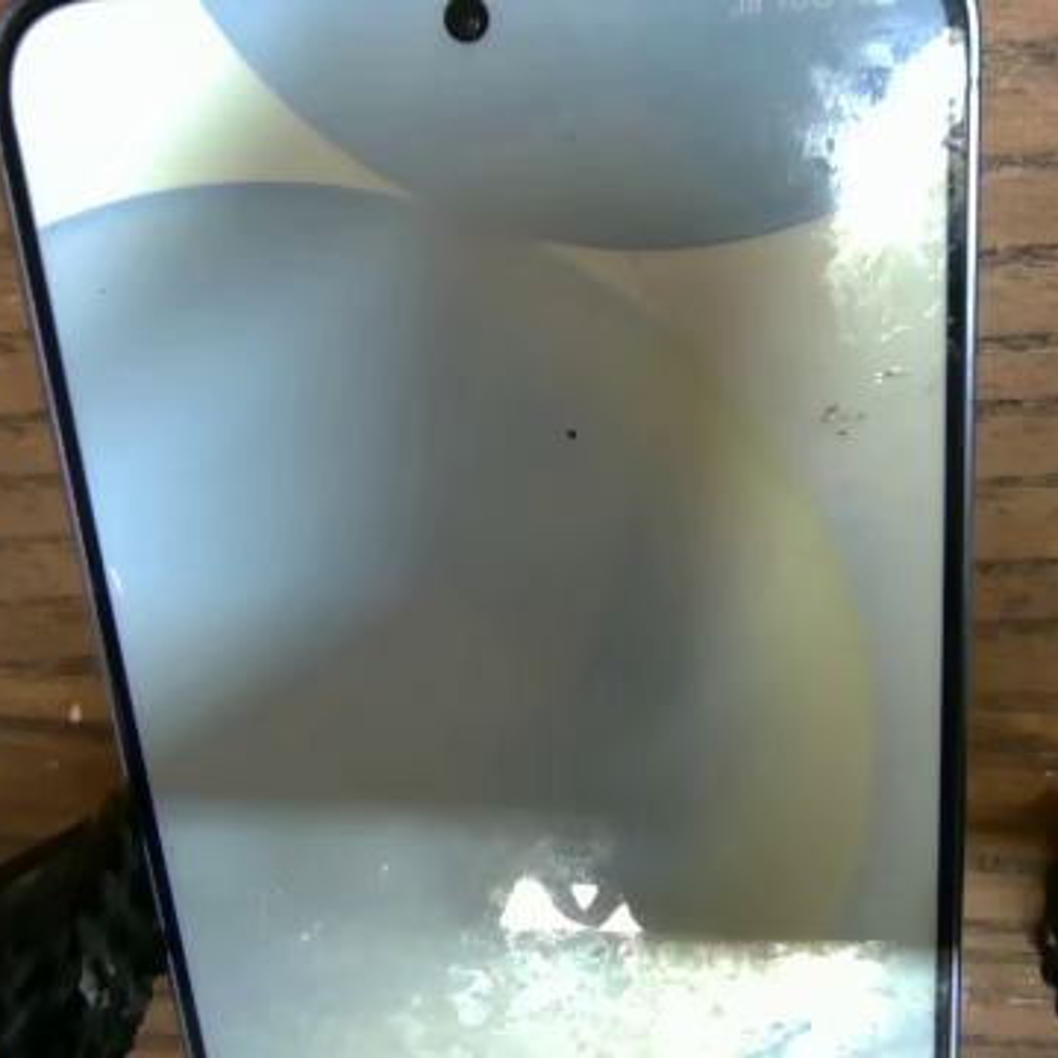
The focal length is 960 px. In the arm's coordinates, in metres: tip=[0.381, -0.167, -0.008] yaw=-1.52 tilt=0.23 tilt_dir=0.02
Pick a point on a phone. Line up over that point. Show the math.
Phone: pixel (501, 265)
Where the gripper would land: (615, 868)
Offset right in the picture: about -0.010 m
Offset up in the picture: about 0.058 m
Picture right, in the arm's axes = (cos(yaw), sin(yaw)) = (cos(-1.52), sin(-1.52)) = (0.051, -0.999)
Picture up, in the arm's axes = (-sin(yaw), cos(yaw)) = (0.999, 0.051)
Move = offset right * picture right + offset up * picture up = -0.010 * (0.051, -0.999) + 0.058 * (0.999, 0.051) = (0.057, 0.013) m
New position = tip + move = (0.381, -0.167) + (0.057, 0.013) = (0.438, -0.154) m
Distance to move = sqrt(0.057^2 + 0.013^2) = 0.058 m
Already lined up (within 0.02 m)? 0.058 >= 0.02, so no
